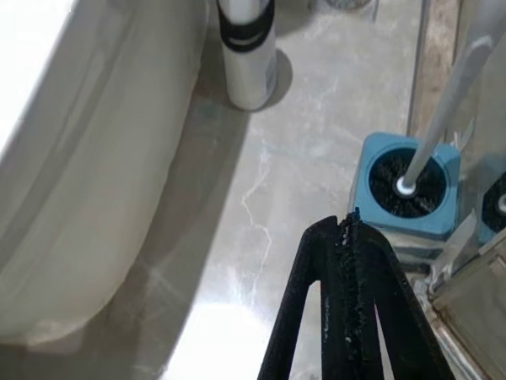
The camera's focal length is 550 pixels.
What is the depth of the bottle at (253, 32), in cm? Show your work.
Physical span ≈ 6.2 cm
Edge pixels: (220, 34), (274, 32)
Span in pixels = √((274 - 220)² + (34 - 32)²) = 54 px
Depth = focal length × physical span / span in pixels = 550 × 6.2 / 54 = 63.1 cm
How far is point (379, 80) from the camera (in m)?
0.79
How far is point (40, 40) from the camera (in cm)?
31.6
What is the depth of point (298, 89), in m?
0.78
